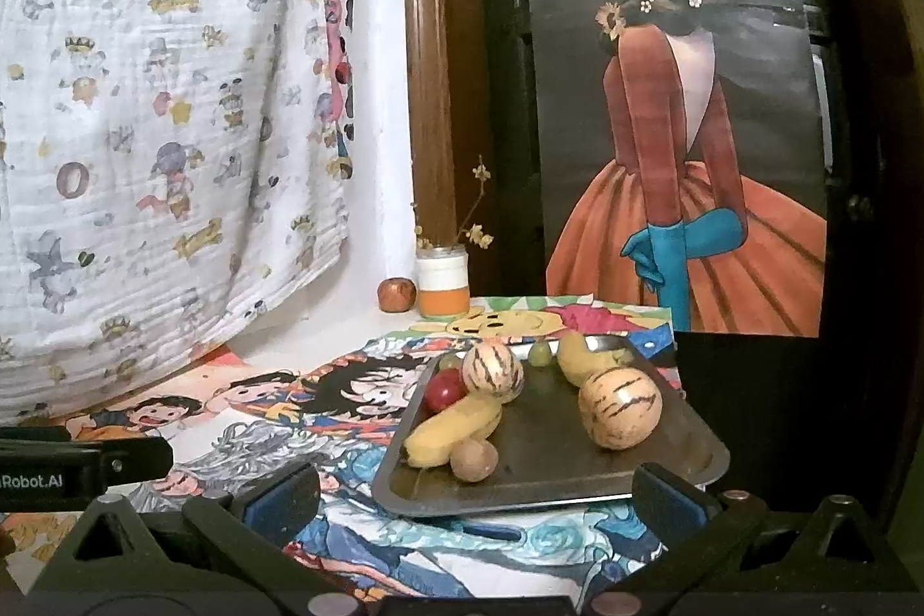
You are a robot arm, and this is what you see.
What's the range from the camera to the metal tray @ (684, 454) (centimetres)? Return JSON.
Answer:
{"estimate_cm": 27.3}
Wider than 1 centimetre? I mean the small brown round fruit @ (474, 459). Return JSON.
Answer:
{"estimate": true}
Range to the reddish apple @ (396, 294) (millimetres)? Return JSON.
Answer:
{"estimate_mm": 791}
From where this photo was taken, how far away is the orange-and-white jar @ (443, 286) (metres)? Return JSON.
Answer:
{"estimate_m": 0.727}
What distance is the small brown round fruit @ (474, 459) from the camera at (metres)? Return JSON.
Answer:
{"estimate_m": 0.272}
